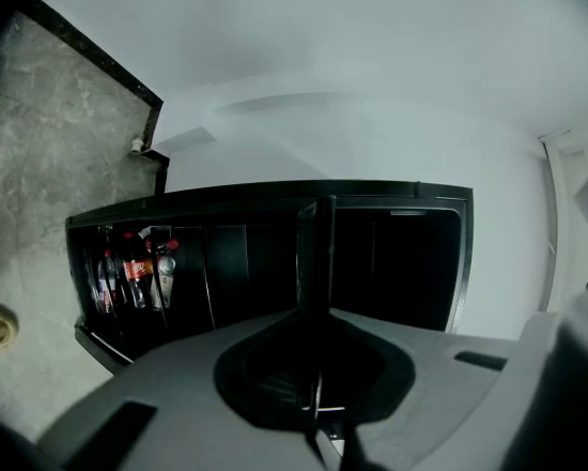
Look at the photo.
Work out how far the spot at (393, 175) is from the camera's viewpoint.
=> 50.7 cm
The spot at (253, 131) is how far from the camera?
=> 59.6 cm
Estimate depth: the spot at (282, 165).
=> 58.7 cm
